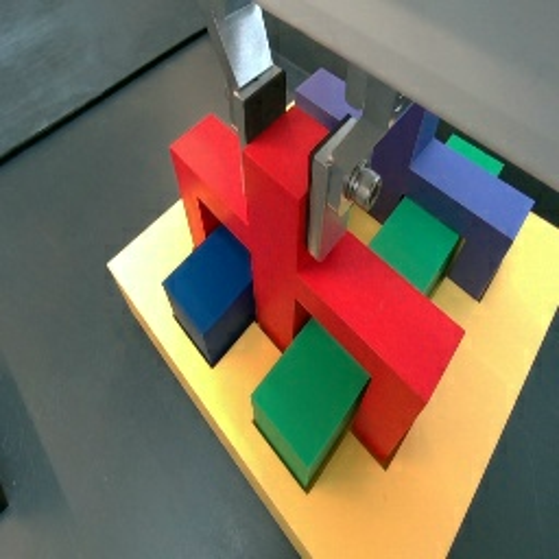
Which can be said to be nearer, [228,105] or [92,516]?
[92,516]

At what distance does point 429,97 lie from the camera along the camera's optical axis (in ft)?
0.219

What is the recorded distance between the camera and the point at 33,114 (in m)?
0.373

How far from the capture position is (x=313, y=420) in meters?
0.155

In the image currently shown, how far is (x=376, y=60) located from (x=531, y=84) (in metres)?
0.029

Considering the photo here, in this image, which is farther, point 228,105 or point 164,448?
point 228,105

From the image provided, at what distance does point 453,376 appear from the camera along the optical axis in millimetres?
191

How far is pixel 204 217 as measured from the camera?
201mm

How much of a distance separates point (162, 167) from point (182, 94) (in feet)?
0.316

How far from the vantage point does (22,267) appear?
0.303 meters

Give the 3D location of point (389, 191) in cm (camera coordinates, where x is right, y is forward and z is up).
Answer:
(7.7, 22.4, 4.4)

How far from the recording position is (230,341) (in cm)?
20.0

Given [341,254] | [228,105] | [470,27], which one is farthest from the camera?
[228,105]

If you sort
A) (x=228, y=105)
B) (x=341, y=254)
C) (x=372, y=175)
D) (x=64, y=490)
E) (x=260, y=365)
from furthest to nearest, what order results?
(x=228, y=105) → (x=64, y=490) → (x=260, y=365) → (x=341, y=254) → (x=372, y=175)

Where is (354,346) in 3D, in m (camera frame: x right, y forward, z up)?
(0.033, 0.137, -0.020)

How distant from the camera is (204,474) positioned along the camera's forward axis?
0.223 m

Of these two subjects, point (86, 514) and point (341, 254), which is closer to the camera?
point (341, 254)

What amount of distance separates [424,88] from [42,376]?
0.292 m

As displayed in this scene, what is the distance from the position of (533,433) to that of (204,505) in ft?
0.730

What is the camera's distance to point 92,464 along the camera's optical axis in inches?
8.98

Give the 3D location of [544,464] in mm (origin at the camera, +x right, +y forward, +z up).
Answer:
(176, 220, -90)

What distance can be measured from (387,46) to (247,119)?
6.7 centimetres

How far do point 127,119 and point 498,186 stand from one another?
1.217 ft
